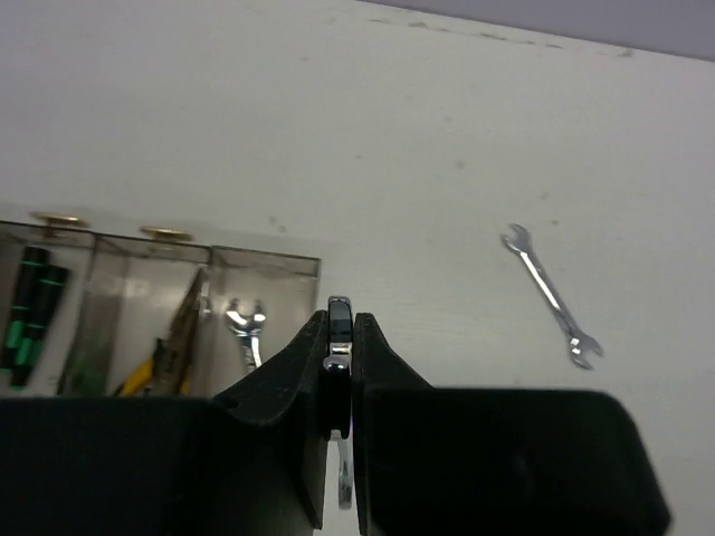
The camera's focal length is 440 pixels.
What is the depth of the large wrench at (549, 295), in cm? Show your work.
Physical span ≈ 12.3 cm
Edge pixels: (513, 238), (585, 352)
Span in pixels = √((585 − 513)² + (352 − 238)²) = 135 px
Distance = focal length × physical span / span in pixels = 440 × 12.3 / 135 = 40.1 cm
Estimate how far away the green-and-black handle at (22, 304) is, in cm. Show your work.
Physical span ≈ 9.4 cm
Edge pixels: (5, 370), (38, 248)
Span in pixels = √((38 − 5)² + (370 − 248)²) = 126 px
Distance = focal length × physical span / span in pixels = 440 × 9.4 / 126 = 32.8 cm
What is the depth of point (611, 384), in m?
0.40
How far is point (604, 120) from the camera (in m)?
0.44
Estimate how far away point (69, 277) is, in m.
0.35
